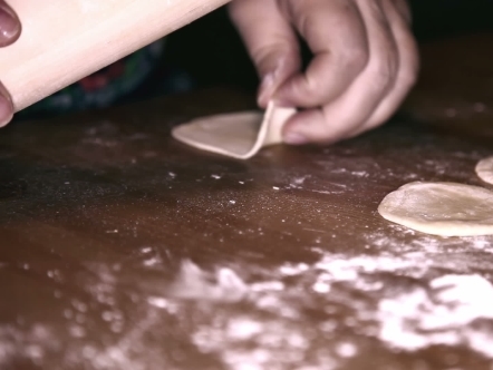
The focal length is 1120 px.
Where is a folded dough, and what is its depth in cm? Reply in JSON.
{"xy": [235, 132], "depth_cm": 68.9}
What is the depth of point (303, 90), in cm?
65.1
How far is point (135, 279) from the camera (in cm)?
50.8
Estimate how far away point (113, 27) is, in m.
0.550
